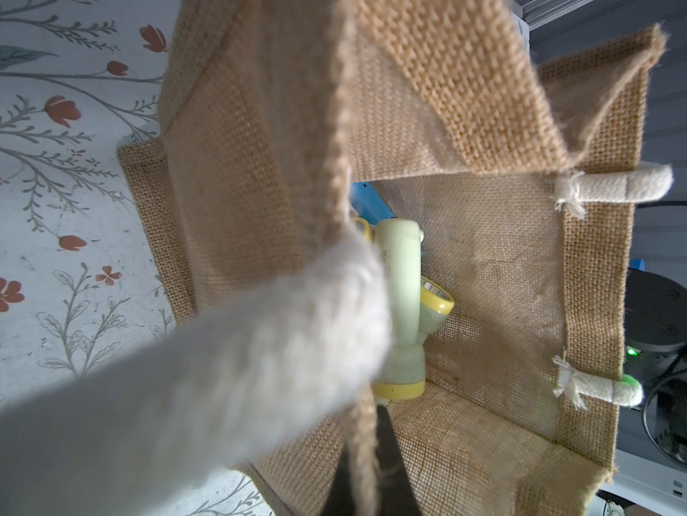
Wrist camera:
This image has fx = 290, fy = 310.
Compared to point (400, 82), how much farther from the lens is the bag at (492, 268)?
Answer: Estimated 13.2 cm.
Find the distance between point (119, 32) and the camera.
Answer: I'd estimate 20.8 cm.
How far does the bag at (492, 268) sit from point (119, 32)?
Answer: That's roughly 30.0 cm.
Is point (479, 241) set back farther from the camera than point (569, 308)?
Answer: yep
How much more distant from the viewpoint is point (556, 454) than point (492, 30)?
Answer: 12.7 cm behind.
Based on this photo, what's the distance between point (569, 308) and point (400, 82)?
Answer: Around 17.5 cm.
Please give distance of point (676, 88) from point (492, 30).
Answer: That's roughly 62.3 cm.
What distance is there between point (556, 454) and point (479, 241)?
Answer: They're about 14.4 cm apart.
